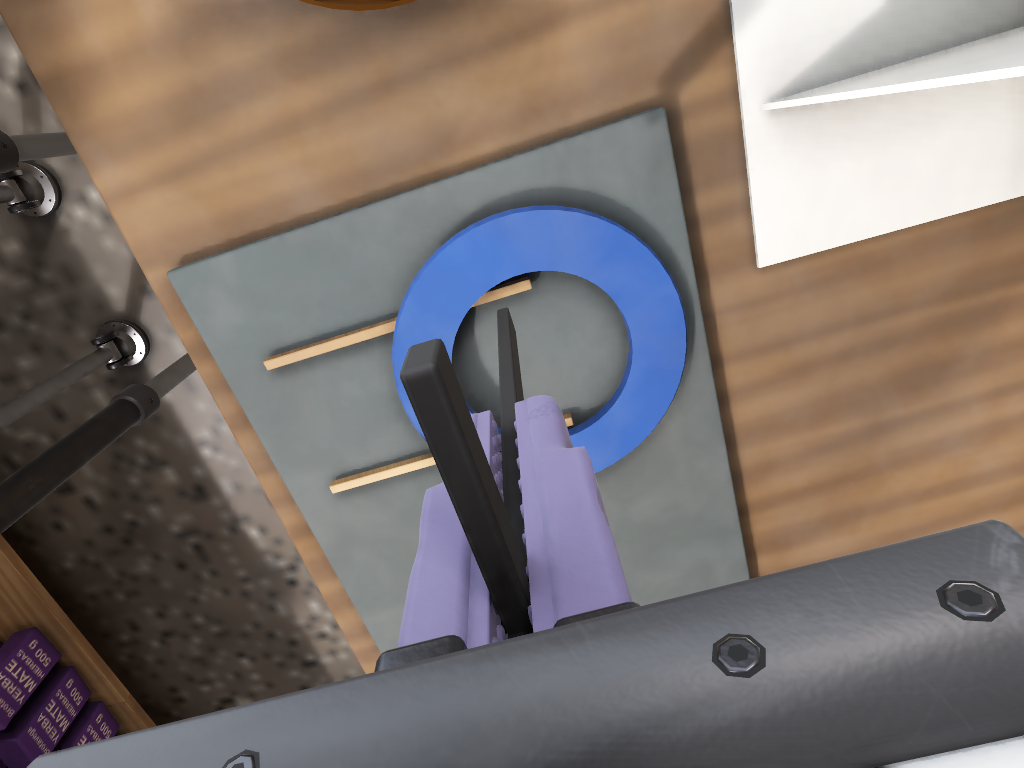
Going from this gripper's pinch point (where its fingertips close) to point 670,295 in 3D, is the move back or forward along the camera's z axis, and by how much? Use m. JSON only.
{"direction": "forward", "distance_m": 0.176}

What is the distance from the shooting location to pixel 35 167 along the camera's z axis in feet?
3.419

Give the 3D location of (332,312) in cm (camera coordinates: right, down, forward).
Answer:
(-10.2, -4.1, 33.4)

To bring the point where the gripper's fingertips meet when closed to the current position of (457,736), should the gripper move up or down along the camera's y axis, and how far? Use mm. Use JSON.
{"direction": "down", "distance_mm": 19}

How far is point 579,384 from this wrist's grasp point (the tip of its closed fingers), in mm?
210

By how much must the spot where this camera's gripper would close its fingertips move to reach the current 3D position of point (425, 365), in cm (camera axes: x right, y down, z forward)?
(-1.1, -1.6, -8.0)

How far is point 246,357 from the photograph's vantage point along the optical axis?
0.344 metres

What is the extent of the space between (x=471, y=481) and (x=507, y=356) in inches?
4.65

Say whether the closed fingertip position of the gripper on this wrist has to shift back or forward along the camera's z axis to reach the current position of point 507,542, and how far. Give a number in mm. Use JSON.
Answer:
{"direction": "back", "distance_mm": 67}

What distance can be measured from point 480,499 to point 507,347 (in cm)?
12.5

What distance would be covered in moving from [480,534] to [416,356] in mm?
26

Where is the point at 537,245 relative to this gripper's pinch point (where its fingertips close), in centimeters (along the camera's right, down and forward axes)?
(1.3, -8.7, 15.8)

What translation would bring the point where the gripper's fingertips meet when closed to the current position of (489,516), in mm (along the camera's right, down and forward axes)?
(-3, 4, -71)

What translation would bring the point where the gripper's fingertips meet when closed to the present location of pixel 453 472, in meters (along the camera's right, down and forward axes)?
(-0.008, -0.002, -0.074)

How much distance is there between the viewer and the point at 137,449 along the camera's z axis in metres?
1.306

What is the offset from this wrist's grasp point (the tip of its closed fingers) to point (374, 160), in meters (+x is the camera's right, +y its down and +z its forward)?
(-0.073, -0.132, 0.159)

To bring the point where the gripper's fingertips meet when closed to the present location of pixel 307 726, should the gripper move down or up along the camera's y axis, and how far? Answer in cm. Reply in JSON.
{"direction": "down", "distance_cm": 2.2}

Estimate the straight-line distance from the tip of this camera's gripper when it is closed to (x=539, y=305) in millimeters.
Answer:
194

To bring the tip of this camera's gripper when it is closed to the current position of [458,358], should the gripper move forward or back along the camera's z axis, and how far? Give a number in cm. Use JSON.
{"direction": "forward", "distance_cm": 19.6}

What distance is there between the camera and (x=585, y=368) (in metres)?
0.354
